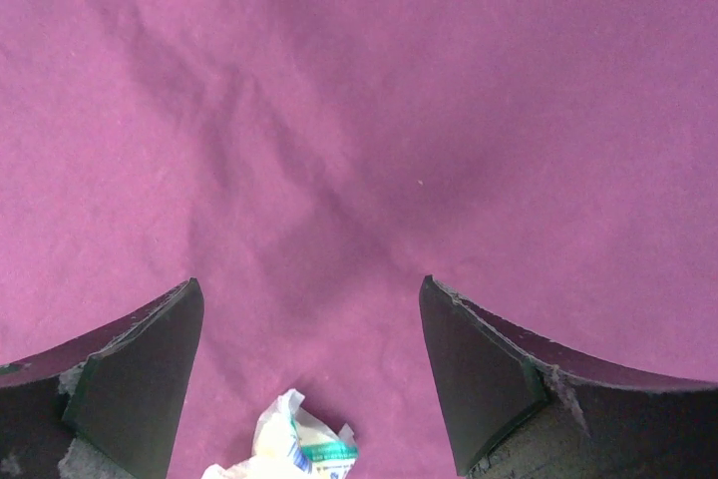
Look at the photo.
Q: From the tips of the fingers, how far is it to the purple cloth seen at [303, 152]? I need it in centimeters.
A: About 8.2 centimeters from the purple cloth seen at [303, 152].
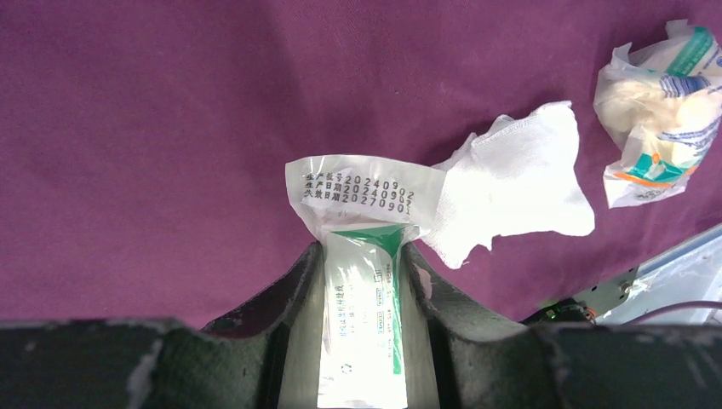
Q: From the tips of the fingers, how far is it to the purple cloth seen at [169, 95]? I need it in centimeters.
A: About 9.0 centimeters from the purple cloth seen at [169, 95].
